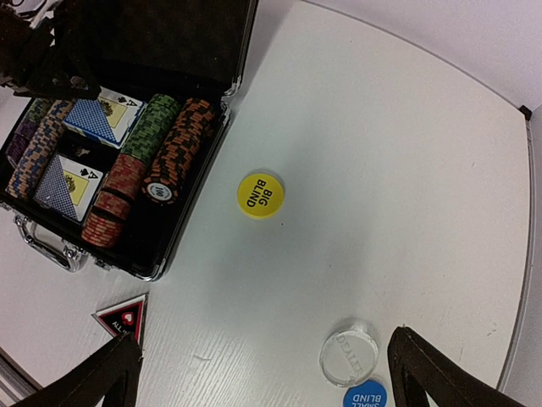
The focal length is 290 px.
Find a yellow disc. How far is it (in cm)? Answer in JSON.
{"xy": [260, 195], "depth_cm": 31.2}
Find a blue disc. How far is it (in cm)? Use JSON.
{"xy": [369, 396], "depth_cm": 24.9}
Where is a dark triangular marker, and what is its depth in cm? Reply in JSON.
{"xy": [124, 316], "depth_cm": 26.4}
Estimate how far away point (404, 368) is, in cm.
8.0
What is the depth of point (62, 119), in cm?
29.5
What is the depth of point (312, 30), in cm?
40.7
